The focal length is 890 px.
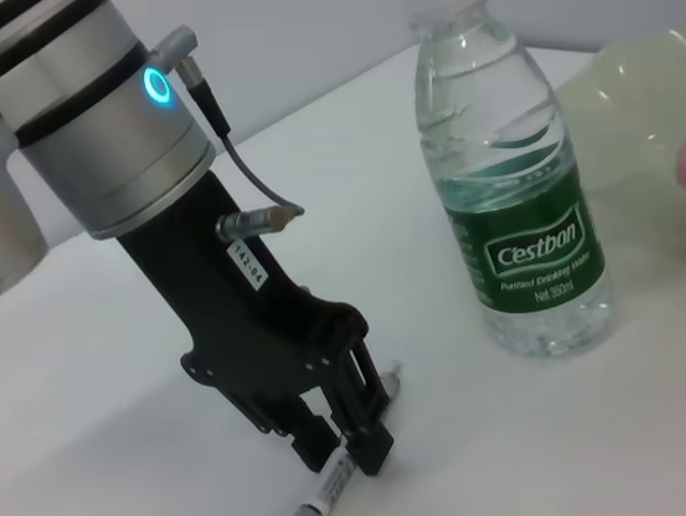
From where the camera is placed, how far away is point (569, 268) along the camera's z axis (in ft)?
1.229

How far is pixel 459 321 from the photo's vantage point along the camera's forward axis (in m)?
0.455

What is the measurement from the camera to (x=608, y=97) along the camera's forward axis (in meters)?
0.523

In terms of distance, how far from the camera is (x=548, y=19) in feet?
2.400

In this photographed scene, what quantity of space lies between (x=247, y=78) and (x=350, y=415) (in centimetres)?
55.9

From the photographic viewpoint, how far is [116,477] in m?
0.456

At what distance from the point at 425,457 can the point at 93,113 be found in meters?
0.199

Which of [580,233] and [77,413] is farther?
[77,413]

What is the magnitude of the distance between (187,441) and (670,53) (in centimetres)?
35.3

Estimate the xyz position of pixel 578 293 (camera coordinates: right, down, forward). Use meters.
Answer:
(0.099, 0.015, 0.381)

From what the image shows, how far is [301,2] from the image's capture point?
2.778 feet

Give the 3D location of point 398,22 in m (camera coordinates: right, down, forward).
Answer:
(0.056, -0.237, 0.898)

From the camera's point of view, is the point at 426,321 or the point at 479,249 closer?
the point at 479,249

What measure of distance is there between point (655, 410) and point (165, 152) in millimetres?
211

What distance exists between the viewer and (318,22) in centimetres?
86.1

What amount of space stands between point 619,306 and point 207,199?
0.681 ft

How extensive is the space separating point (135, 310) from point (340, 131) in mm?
259

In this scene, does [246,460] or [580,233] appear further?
[246,460]

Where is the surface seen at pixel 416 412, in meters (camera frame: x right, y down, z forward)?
(0.033, 0.070, 0.406)

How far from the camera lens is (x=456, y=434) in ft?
1.259

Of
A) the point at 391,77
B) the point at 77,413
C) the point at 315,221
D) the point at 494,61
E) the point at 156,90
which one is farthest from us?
the point at 391,77

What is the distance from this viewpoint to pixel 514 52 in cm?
35.1

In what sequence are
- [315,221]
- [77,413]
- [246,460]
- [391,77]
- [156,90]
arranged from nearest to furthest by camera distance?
[156,90], [246,460], [77,413], [315,221], [391,77]
